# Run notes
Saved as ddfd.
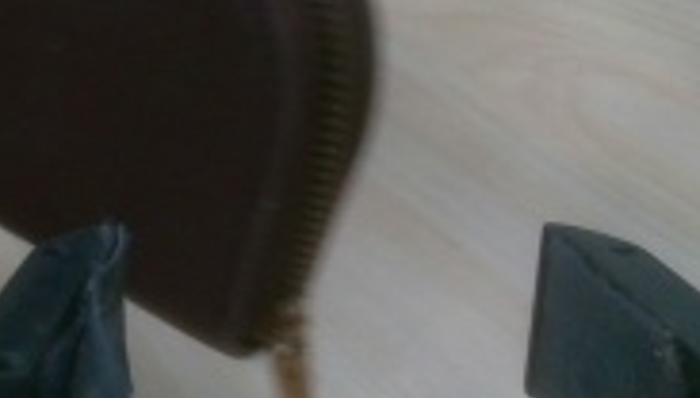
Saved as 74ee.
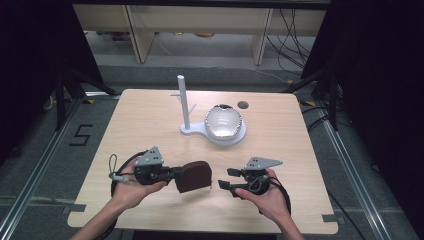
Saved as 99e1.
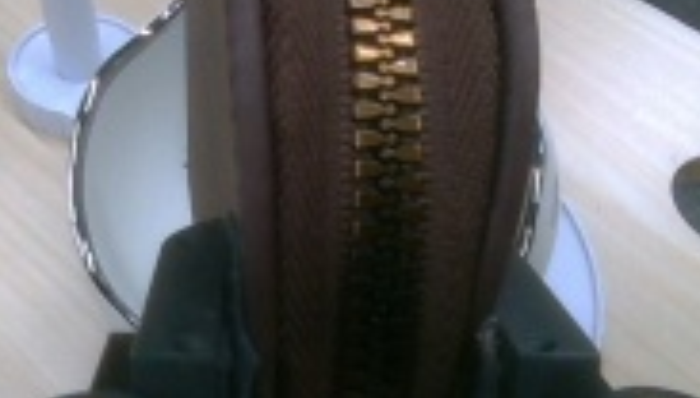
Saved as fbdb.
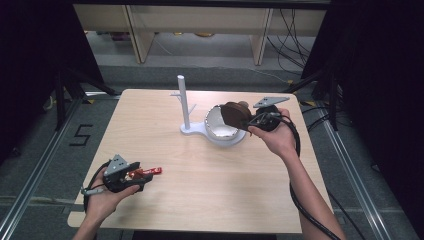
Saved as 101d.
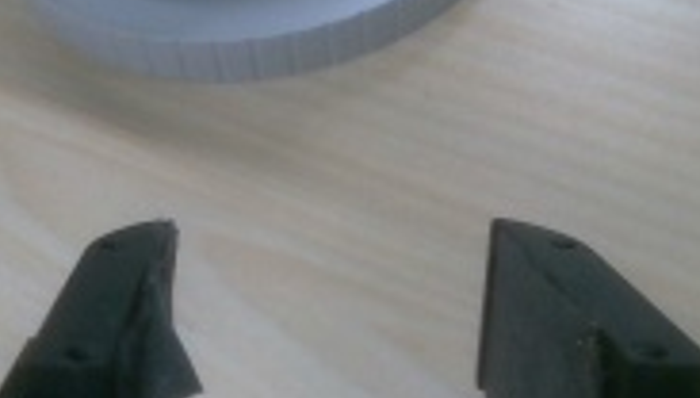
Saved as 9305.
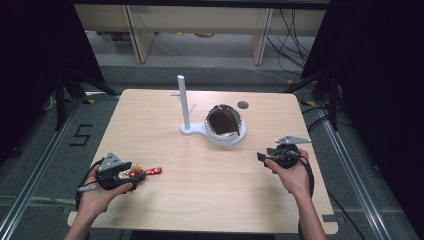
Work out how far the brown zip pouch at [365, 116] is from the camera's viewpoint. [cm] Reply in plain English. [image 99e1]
7.2 cm from the camera.
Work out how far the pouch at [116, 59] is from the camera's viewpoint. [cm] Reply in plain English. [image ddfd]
That's 15.1 cm.
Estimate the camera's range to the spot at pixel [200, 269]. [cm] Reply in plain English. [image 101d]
It's about 19.7 cm away.
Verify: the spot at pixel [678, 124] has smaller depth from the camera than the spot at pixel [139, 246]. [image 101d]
Nope.
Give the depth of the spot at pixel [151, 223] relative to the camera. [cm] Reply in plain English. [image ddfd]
16.1 cm or so.
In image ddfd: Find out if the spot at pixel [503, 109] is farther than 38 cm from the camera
Nope.
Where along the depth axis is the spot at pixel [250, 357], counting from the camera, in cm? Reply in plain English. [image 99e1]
The depth is 8.0 cm.
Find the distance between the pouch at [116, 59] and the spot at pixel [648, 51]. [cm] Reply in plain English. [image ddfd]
Around 16.8 cm.
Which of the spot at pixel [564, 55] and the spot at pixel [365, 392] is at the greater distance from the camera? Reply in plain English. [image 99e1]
My answer is the spot at pixel [564, 55].
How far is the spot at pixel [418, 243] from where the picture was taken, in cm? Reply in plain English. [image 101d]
Its depth is about 19.9 cm.
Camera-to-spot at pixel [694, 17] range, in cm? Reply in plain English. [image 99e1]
155.5 cm or so.
